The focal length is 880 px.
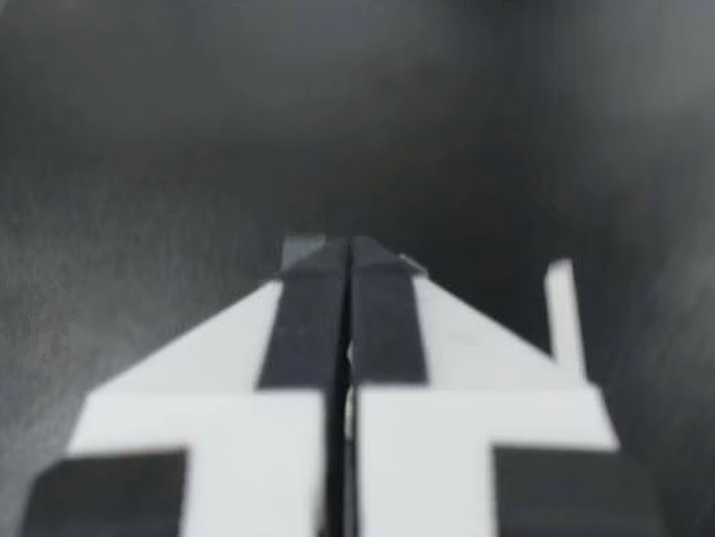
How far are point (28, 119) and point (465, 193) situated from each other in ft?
0.773

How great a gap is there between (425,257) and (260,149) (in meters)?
0.105

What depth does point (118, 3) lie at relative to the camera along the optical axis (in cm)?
50.7

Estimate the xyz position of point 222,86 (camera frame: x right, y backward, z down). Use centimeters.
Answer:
(-6.9, -45.2, -9.4)

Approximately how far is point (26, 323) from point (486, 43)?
0.258 metres

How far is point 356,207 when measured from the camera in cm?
39.1

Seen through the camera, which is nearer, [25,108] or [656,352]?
[656,352]

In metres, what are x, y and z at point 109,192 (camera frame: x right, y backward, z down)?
(-0.119, -0.418, -0.036)

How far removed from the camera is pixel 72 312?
1.248ft

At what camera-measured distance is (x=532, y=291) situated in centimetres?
35.4

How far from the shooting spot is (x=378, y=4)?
0.475 m

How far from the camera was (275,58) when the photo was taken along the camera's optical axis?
459 mm

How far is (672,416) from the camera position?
1.032ft

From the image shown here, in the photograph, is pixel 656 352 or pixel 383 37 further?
pixel 383 37

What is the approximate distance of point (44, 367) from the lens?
0.366 meters

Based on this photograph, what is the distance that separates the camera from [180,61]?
0.468m

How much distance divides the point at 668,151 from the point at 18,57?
348 mm

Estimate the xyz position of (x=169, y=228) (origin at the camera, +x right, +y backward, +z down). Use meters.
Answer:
(-0.086, -0.400, -0.018)

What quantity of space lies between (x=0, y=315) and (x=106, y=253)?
5.3cm

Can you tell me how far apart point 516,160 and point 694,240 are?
84mm
